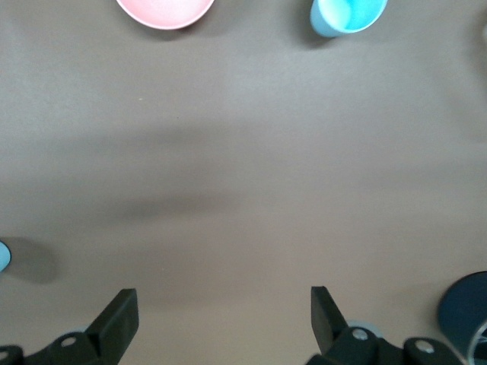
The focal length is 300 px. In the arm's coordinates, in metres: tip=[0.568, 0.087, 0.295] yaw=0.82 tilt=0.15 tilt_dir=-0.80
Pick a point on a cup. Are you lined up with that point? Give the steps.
Cup: pixel (347, 19)
Going straight down, the gripper lands at: (237, 171)
Offset right in the picture ≈ 0.148 m
Offset up in the picture ≈ 0.206 m
Picture right, in the arm's axes = (cos(yaw), sin(yaw)) = (cos(0.82), sin(0.82)) = (0.682, 0.731)
Picture up, in the arm's axes = (-sin(yaw), cos(yaw)) = (-0.731, 0.682)
Move = offset right × picture right + offset up × picture up = 0.148 × (0.682, 0.731) + 0.206 × (-0.731, 0.682) = (-0.050, 0.249) m
Target = tip + move = (0.568, 0.087) + (-0.050, 0.249) = (0.518, 0.336) m
Length of the move = √((-0.050)² + 0.249²) = 0.254 m
Lined up (within 0.02 m)? 0.254 ≥ 0.02, so no
